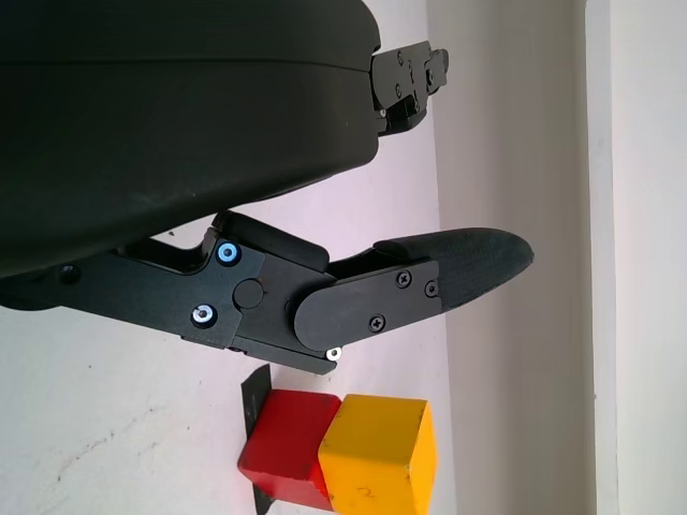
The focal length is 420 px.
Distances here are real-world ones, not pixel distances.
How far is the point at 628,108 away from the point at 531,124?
0.062 meters

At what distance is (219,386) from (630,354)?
1.058ft

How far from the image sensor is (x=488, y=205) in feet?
1.148

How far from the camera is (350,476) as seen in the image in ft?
0.503

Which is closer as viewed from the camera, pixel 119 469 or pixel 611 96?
pixel 119 469

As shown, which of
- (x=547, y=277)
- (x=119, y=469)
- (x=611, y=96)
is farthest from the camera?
(x=547, y=277)

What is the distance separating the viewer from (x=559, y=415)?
0.362m

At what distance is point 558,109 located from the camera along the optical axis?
0.311 metres

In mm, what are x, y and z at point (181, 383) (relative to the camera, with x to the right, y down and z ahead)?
(-54, 43, 142)

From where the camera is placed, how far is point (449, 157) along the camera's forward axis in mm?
355

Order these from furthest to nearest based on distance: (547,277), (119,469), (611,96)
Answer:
(547,277) > (611,96) > (119,469)

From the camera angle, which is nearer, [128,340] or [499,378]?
[128,340]

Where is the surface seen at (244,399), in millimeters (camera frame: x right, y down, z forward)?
(-39, 57, 166)

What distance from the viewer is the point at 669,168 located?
0.959 ft

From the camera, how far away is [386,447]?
149 mm

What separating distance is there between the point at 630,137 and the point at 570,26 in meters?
0.090

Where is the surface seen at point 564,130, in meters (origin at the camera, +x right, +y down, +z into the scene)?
(0.165, -0.094, 0.311)

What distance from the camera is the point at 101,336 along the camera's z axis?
0.118 m

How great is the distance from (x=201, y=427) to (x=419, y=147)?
0.256 meters

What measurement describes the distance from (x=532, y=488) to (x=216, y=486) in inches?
13.82

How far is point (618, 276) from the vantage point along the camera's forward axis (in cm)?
31.7

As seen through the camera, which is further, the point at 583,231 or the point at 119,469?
the point at 583,231

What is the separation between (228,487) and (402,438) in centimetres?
6.8
